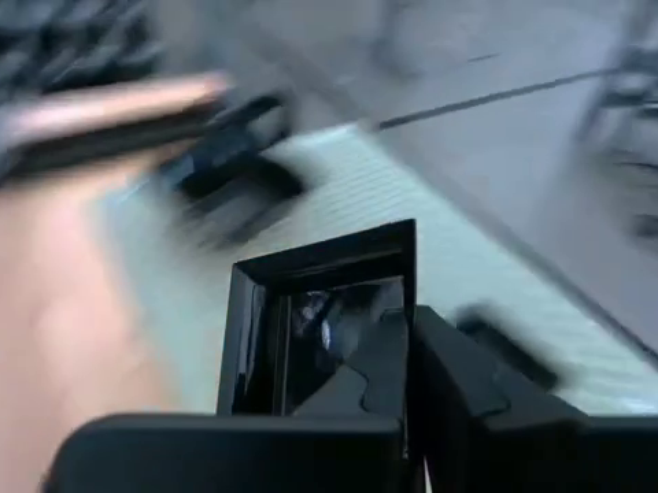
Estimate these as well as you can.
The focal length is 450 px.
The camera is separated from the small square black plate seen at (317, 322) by 0.130 meters.
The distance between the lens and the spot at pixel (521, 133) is 2.439 meters.
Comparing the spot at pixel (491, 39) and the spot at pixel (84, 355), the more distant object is the spot at pixel (491, 39).
